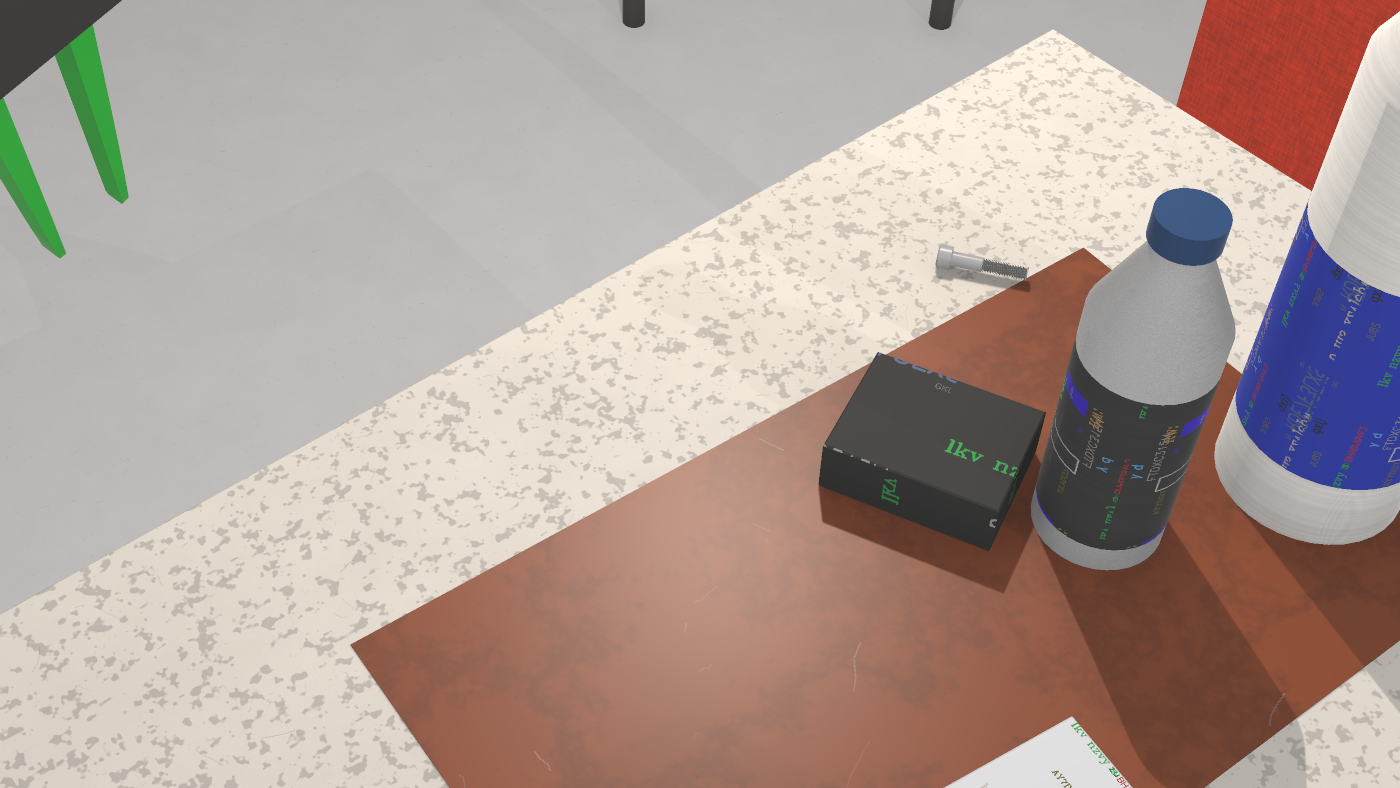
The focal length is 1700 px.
> Quick check: how far is the box at pixel <931, 450> from the bolt at pixel <976, 263>? Roughly is fine.
approximately 153 mm
> What distance is the surface at <716, 99> from the camera at? Roughly is fine.
approximately 2005 mm
> Which has the lower depth value, the box at pixel <931, 450> or the surface at <1189, 277>?
the surface at <1189, 277>
> Camera-to-bolt at pixel <976, 263> range? Roughly is fine.
approximately 888 mm
> Let me know whether the bottle at pixel <1138, 389> is farther from the camera than 290 mm.
yes
